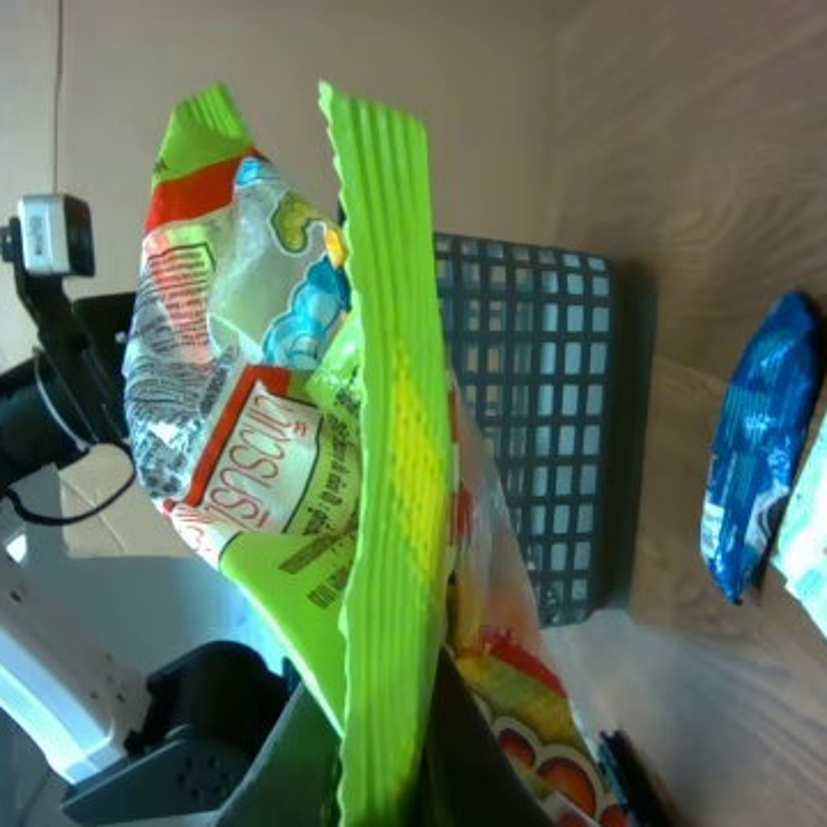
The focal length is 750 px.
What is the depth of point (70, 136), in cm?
92.5
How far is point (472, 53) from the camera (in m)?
0.993
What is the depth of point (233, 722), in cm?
46.8
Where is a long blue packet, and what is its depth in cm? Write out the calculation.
Location: (770, 391)
Opposite edges: (719, 587), (799, 294)
Size in the image = √((799 - 719)² + (587 - 294)²) = 304 px
Actual size ≈ 18.8 cm
Distance from the camera = focal length × actual size / size in the image = 750 × 18.8 / 304 = 46.4 cm
